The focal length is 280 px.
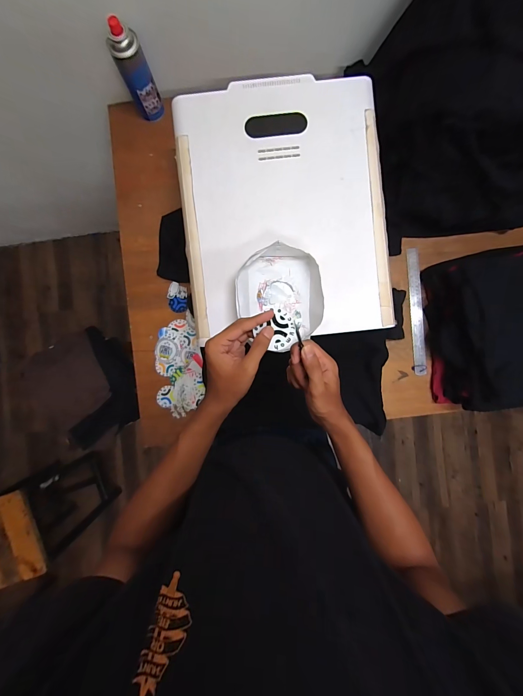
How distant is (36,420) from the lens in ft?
4.791

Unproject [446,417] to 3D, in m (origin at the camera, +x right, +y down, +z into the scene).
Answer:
(0.998, 0.374, 1.526)

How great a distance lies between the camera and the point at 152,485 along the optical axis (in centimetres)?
37.3

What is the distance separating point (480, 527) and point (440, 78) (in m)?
1.969

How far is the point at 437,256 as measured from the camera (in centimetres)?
73.1

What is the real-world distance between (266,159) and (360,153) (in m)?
0.186

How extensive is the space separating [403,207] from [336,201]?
212 mm

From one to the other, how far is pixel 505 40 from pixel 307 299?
0.486 m

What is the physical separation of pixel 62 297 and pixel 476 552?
2.610 m

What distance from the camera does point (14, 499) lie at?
96.1cm

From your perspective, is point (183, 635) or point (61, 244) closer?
point (183, 635)

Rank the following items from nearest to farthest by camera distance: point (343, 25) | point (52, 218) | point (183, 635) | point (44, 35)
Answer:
1. point (183, 635)
2. point (343, 25)
3. point (44, 35)
4. point (52, 218)

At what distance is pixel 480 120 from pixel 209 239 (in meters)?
0.526

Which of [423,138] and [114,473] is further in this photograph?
[114,473]

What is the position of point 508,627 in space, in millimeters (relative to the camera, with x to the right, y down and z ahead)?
(221, 251, 253)

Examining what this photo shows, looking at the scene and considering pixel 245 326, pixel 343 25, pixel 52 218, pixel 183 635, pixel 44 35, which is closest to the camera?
pixel 183 635

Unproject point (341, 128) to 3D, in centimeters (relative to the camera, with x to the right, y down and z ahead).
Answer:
(15.9, -43.4, 55.9)

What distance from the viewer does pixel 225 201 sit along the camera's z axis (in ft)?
1.869

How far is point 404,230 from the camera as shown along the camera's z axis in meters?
0.694

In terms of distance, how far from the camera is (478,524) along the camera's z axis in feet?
5.002

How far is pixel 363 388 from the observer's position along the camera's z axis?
27.70 inches

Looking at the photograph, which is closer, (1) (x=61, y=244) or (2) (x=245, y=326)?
(2) (x=245, y=326)

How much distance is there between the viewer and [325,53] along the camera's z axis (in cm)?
75.2
